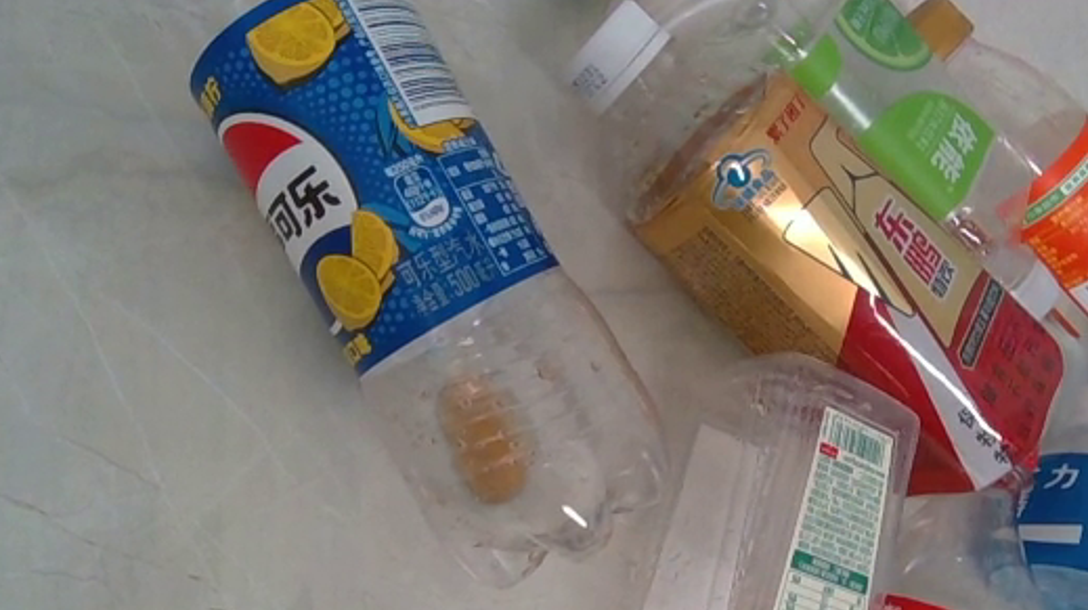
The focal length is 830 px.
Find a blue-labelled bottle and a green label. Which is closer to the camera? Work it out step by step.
Blue-labelled bottle: pixel (518, 424), depth ≈ 17.9 cm
Green label: pixel (929, 143), depth ≈ 26.4 cm
Comparison: 17.9 < 26.4
Closer: blue-labelled bottle
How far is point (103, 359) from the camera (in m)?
0.20
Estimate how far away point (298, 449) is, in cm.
21.3
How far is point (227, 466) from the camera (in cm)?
20.4
